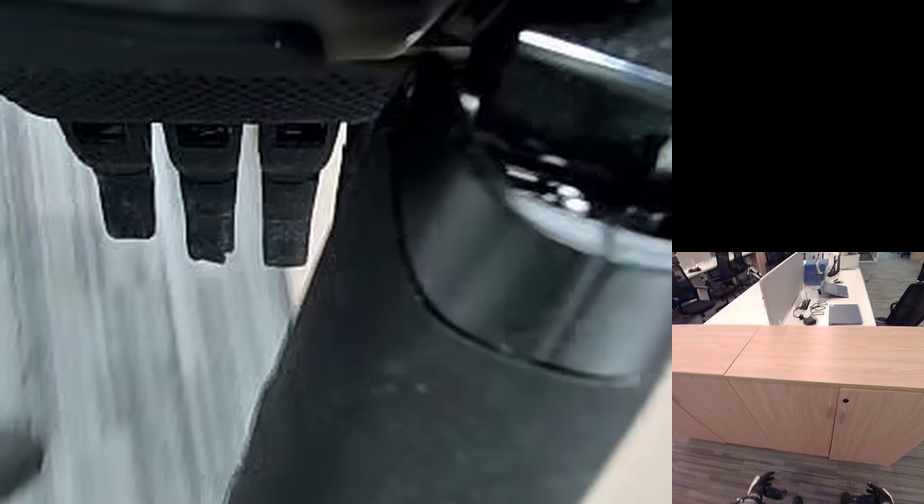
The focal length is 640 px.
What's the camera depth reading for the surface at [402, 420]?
about 2.5 inches
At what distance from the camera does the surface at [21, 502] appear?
about 20.8 inches
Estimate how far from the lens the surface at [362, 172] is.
about 2.5 inches
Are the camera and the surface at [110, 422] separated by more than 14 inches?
yep
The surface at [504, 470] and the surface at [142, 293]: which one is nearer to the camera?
the surface at [504, 470]
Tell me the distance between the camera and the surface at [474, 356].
about 2.3 inches
